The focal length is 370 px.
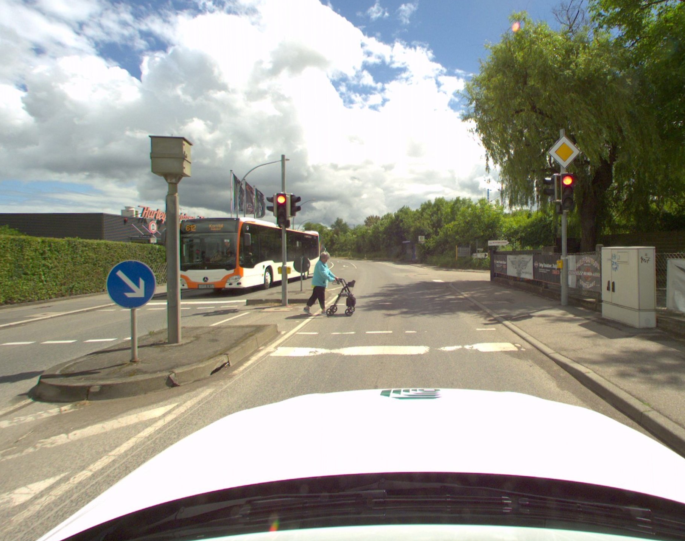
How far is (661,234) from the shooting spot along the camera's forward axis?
1499 cm

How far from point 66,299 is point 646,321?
16845mm

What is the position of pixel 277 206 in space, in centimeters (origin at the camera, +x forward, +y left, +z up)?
(1073, 172, 179)

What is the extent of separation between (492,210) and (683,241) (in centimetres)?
1916

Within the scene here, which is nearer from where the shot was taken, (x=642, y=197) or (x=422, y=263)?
(x=642, y=197)

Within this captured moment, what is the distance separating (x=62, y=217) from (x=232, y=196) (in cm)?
1055

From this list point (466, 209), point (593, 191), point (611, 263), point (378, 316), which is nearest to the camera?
point (611, 263)

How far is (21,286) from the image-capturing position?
1282cm

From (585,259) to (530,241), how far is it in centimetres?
2855

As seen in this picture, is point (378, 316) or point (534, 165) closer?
point (378, 316)

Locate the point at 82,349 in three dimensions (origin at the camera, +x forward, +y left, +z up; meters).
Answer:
(6.96, 4.15, -1.25)

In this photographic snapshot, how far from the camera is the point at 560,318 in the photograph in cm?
676

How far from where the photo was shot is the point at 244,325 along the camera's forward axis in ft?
24.1

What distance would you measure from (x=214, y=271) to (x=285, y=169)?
218 inches

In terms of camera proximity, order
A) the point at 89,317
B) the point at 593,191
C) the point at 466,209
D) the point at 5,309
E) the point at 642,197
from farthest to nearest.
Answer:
the point at 466,209
the point at 593,191
the point at 642,197
the point at 5,309
the point at 89,317

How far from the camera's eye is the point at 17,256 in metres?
12.6

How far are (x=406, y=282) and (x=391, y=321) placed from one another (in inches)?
397

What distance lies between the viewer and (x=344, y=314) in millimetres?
9103

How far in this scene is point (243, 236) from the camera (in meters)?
14.5

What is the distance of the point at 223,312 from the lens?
10.3 meters

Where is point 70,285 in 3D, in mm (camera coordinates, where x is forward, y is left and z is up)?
(14603, 9155, -432)

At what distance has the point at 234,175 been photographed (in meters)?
30.6

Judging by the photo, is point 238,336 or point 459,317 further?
point 459,317
